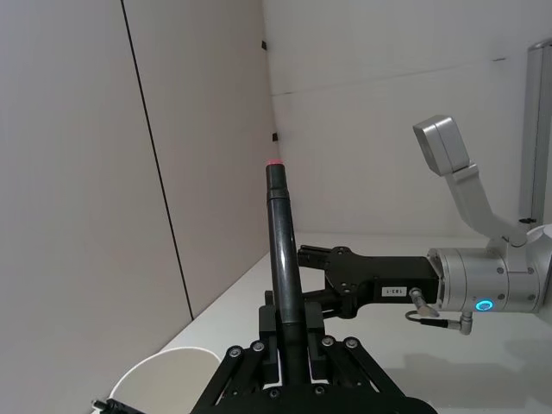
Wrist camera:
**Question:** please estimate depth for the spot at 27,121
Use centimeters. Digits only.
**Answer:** 33.0

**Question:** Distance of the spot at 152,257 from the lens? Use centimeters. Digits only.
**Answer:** 48.0

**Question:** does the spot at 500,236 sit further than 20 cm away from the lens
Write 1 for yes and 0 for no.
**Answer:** 1

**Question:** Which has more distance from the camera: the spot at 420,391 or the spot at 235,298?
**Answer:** spot at 235,298

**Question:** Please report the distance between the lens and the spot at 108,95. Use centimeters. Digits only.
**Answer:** 41.2

